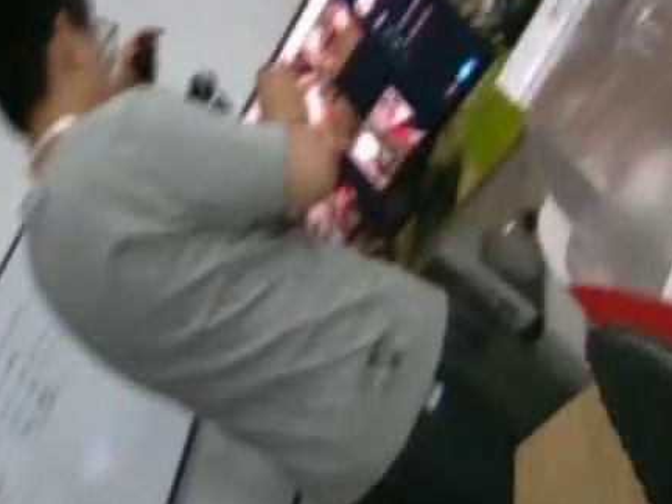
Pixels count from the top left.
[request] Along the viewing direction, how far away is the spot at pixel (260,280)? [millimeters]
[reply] 1080 millimeters
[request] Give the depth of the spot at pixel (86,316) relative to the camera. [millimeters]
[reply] 1079 millimeters
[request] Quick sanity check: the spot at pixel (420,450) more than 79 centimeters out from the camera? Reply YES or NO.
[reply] YES
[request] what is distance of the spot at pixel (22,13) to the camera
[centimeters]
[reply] 113.1 centimeters
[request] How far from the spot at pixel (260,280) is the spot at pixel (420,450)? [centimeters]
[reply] 30.1 centimeters
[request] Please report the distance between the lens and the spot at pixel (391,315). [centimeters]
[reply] 114.3 centimeters
